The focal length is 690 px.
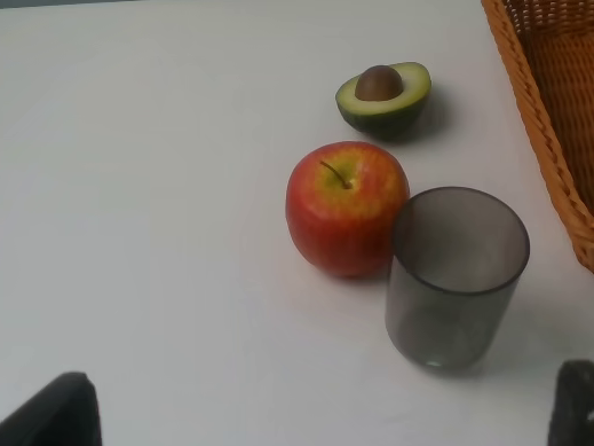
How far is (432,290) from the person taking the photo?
0.341 m

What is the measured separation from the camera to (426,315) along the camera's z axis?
1.198 feet

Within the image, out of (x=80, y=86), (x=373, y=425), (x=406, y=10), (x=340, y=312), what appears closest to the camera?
(x=373, y=425)

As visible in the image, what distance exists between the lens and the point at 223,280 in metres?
0.456

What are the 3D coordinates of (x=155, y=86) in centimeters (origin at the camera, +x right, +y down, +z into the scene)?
(-11.8, -11.4, 58.1)

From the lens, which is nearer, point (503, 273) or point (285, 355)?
point (503, 273)

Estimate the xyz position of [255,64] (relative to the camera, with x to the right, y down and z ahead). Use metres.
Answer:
(-0.035, -0.136, 0.598)

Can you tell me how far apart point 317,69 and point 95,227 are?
233 millimetres

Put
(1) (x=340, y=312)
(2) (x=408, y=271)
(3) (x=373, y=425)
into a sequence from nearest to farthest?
(2) (x=408, y=271), (3) (x=373, y=425), (1) (x=340, y=312)

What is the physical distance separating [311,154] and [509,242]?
135mm

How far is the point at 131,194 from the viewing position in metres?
0.504

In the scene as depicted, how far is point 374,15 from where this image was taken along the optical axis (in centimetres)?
64.0

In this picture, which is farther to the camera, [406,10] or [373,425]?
[406,10]

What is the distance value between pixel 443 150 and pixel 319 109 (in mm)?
105

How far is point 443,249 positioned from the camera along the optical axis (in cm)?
40.1

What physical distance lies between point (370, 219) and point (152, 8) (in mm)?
361

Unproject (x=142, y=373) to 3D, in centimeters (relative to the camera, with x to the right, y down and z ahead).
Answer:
(-9.1, 8.9, 41.5)

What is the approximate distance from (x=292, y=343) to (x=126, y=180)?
0.602ft

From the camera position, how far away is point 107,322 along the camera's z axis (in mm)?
437

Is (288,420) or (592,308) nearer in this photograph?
(288,420)

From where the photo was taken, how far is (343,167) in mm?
426

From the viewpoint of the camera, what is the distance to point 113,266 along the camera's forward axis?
1.523ft

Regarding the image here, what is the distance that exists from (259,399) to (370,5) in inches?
15.84
